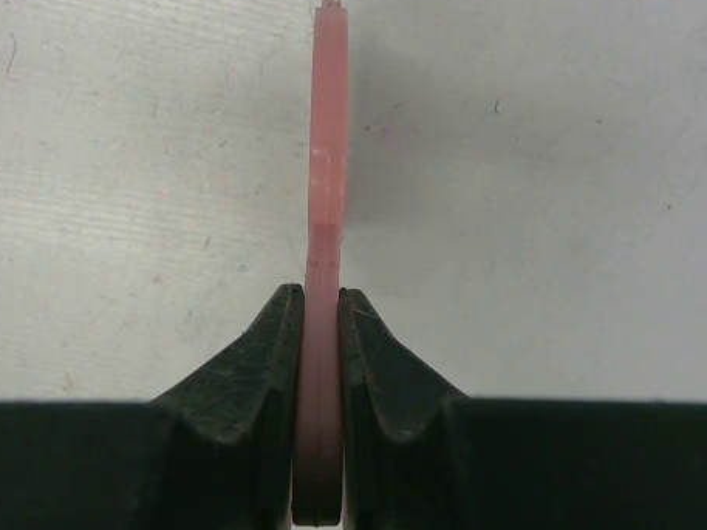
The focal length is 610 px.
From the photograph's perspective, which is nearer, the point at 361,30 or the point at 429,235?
the point at 361,30

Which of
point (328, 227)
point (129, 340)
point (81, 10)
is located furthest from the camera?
point (129, 340)

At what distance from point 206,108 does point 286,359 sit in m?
0.216

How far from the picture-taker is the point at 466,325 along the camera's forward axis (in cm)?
33.9

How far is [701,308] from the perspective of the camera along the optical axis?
1.155ft

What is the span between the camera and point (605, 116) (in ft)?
1.011

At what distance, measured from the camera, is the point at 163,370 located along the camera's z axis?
1.073 feet

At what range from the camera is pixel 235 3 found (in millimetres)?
270

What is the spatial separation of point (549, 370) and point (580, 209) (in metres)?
0.094

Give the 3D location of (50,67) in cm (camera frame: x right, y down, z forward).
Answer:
(-14.0, -9.2, 27.0)

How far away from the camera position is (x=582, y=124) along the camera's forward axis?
308 mm

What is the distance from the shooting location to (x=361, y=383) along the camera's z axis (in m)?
0.087

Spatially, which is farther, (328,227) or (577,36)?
(577,36)

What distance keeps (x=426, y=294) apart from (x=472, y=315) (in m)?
0.030

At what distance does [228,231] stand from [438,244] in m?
0.109

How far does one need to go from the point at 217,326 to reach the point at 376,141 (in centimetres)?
12.8

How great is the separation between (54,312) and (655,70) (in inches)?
12.95

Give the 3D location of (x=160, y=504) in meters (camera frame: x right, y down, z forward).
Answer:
(-0.011, 0.013, 0.034)

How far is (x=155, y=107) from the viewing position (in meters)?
0.282

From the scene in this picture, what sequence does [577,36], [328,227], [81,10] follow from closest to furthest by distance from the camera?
[328,227] < [81,10] < [577,36]

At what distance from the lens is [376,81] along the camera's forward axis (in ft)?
0.949

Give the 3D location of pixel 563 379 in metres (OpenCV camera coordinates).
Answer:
(0.120, 0.065, 0.358)

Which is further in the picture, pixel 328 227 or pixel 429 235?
pixel 429 235
